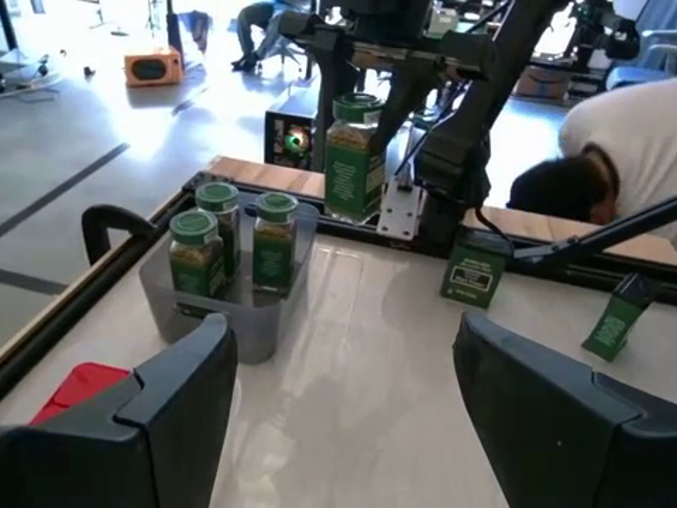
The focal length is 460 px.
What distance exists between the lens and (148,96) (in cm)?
337.7

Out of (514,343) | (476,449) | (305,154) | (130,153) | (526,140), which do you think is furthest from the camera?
(526,140)

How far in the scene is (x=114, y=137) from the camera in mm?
2730

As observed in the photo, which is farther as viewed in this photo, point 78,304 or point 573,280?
point 573,280

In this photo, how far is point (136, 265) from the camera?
539 millimetres

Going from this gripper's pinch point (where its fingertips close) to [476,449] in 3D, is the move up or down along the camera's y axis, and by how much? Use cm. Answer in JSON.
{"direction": "down", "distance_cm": 14.6}

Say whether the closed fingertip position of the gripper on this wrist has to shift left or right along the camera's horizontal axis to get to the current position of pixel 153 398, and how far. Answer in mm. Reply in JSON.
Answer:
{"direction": "left", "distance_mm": 28}

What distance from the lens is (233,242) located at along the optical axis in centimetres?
49.8

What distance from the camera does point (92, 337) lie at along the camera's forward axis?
0.438m

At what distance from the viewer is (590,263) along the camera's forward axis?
2.069 ft

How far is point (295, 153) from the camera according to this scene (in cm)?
211.5

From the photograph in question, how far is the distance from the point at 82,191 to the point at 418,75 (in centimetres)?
227.1

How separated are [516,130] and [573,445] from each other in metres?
3.636

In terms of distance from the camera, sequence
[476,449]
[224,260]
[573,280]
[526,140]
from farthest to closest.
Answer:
[526,140] > [573,280] > [224,260] > [476,449]

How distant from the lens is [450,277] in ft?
1.781

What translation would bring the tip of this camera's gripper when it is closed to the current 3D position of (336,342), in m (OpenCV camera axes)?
(-0.004, 0.072, 0.369)

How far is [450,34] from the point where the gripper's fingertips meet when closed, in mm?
300

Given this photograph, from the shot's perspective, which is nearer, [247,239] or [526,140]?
[247,239]

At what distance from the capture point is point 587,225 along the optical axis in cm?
73.5

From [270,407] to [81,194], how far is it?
2.173 metres

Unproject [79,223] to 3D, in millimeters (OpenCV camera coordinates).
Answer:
(-1160, -136, 1949)

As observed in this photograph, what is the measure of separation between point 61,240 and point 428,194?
5.854ft

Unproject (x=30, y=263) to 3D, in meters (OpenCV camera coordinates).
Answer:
(-1.217, 0.036, 1.697)

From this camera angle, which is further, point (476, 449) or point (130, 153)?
point (130, 153)

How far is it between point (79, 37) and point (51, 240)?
306.8cm

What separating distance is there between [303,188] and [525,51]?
364 millimetres

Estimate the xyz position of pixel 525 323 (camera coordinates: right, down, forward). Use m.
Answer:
(0.213, 0.081, 0.542)
